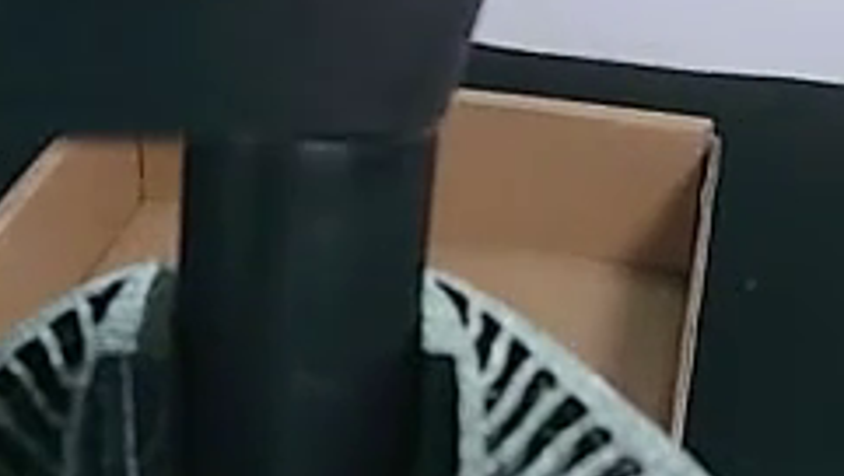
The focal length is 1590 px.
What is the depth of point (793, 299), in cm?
40.1
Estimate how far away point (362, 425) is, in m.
0.12
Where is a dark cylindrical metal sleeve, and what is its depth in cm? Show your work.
Position in the image: (302, 232)
Edge pixels: (175, 358), (416, 373)
Size in the image = √((416 − 175)² + (373 − 358)²) = 241 px
Physical size ≈ 1.8 cm
Depth = focal length × physical size / size in the image = 1590 × 1.8 / 241 = 11.9 cm
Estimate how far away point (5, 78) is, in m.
0.07
